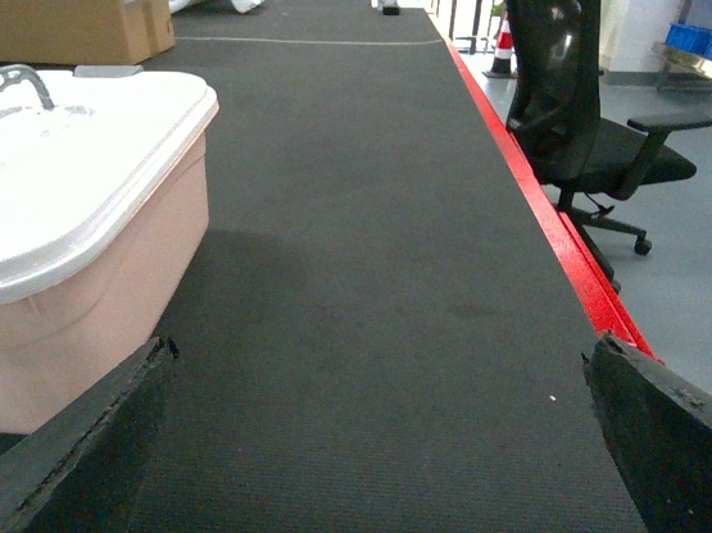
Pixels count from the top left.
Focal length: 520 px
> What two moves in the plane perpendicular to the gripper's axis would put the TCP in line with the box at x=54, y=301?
0.153 m left, 0.091 m down
